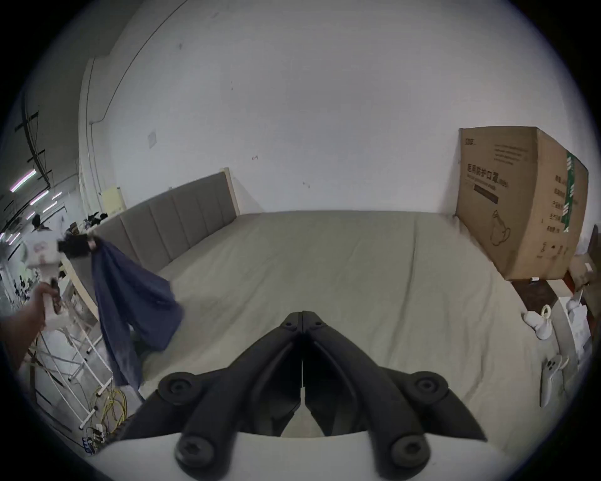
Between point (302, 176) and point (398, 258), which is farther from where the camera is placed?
point (302, 176)

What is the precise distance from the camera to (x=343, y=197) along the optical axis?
1.02 meters

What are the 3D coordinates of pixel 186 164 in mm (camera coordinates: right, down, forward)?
(-1056, -709, 1330)

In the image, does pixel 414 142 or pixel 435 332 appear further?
pixel 414 142

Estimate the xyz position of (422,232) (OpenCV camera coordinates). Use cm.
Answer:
(54.0, -3.8, 66.8)

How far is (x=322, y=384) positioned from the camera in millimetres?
70

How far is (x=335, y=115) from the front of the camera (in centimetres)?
79.6

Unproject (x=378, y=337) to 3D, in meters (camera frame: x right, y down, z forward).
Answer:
(0.168, 0.208, 0.322)

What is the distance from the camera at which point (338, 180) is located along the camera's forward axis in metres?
0.98

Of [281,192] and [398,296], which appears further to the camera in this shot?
[281,192]

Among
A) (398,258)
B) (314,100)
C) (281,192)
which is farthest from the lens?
(281,192)

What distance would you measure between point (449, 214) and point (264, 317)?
3.483 ft

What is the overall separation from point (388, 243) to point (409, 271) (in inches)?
7.28

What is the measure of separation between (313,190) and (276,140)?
39.3 centimetres

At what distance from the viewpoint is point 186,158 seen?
1.30 m

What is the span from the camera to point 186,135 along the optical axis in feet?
3.86

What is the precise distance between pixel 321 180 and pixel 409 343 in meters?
0.93

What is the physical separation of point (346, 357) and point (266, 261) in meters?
0.62

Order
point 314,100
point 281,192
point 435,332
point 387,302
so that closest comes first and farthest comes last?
point 435,332 → point 387,302 → point 314,100 → point 281,192

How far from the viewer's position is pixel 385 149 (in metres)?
0.80

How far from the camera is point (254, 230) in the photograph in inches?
38.29

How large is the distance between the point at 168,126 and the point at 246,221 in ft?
4.48

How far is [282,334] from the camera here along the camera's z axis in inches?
3.26
